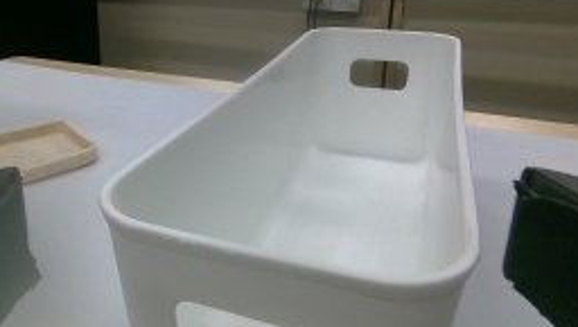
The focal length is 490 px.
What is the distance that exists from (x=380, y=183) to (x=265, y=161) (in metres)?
0.10

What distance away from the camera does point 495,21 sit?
56.86 inches

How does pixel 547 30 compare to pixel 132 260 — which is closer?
pixel 132 260

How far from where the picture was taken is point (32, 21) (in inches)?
56.73

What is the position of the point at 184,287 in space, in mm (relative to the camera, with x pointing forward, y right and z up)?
(125, -27, -32)

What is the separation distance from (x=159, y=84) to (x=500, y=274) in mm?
392

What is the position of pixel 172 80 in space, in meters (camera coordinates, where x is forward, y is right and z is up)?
(0.624, -0.152, 0.109)

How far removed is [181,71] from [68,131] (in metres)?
1.42

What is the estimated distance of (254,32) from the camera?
1.62 meters

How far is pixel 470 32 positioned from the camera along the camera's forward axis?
147.3 cm

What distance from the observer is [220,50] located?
1687mm

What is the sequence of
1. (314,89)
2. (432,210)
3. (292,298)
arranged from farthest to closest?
(314,89) > (432,210) > (292,298)

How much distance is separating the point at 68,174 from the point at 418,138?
255 millimetres

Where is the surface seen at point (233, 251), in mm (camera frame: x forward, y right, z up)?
(114, -13, -20)

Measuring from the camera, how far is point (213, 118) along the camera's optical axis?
197mm

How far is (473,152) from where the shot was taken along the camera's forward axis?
40.4 cm

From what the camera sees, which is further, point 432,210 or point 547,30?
point 547,30

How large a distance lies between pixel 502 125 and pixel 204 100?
29.5 centimetres

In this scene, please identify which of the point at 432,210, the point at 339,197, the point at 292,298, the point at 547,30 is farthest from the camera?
the point at 547,30

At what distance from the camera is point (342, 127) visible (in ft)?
1.24

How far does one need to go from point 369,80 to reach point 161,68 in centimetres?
75.4

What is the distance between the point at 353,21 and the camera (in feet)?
5.02

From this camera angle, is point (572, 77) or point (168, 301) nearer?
point (168, 301)
